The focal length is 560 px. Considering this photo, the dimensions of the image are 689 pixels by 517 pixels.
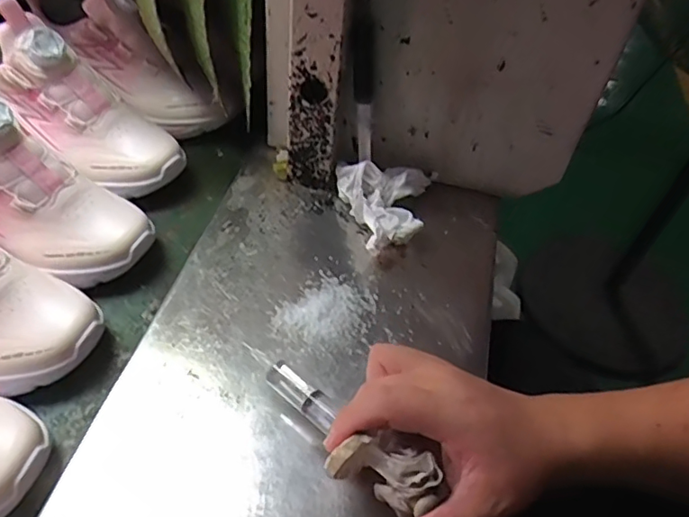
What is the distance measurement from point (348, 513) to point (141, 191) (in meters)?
0.327

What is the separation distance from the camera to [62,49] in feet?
1.545

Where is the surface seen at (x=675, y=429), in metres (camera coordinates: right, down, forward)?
(0.190, 0.098, 0.324)

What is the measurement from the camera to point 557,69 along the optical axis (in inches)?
16.88

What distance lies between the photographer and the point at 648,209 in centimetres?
120.9

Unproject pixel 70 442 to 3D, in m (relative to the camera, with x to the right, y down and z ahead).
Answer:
(-0.178, 0.120, 0.366)

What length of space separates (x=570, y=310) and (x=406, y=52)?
1351 mm

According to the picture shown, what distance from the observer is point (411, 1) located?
0.416 metres

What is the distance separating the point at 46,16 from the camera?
0.560 m

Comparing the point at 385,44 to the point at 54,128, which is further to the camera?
the point at 54,128

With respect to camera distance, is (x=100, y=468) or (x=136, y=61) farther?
(x=136, y=61)

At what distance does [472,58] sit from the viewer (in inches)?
16.76

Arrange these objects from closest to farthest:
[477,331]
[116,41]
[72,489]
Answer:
[72,489] < [477,331] < [116,41]

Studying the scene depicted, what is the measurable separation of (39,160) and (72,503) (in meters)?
0.250

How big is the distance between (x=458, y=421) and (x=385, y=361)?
2.49 inches

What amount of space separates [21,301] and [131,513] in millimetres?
162

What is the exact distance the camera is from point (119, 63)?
0.550 metres

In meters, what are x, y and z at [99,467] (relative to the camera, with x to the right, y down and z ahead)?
(-0.144, 0.123, 0.330)

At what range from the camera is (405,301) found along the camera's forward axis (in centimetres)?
42.8

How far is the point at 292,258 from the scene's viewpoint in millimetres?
448

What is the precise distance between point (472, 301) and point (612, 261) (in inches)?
46.35

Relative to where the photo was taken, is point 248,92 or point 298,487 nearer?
point 298,487

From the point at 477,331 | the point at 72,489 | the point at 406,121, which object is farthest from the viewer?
the point at 406,121
